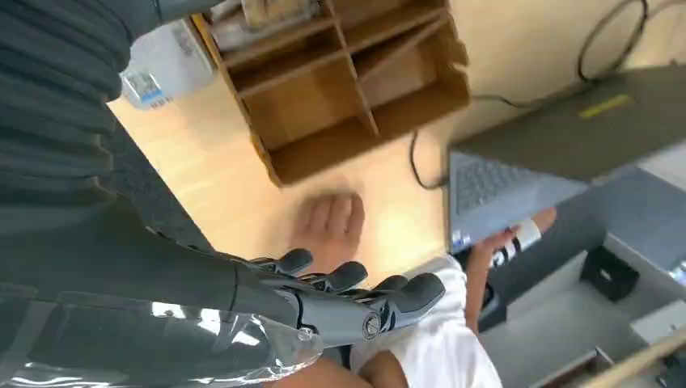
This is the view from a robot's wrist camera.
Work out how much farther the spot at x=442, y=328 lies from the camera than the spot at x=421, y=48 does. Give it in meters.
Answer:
The depth offset of the spot at x=442, y=328 relative to the spot at x=421, y=48 is 0.382 m.
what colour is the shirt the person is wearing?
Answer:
the shirt is white.
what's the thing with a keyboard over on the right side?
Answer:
it's an open laptop.
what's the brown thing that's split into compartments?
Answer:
it's a cardboard box with dividers.
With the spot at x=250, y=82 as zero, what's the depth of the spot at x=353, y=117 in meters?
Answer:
The range offset of the spot at x=353, y=117 beyond the spot at x=250, y=82 is 0.087 m.
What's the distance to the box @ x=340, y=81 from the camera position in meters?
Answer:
The box @ x=340, y=81 appears at a camera distance of 0.346 m.
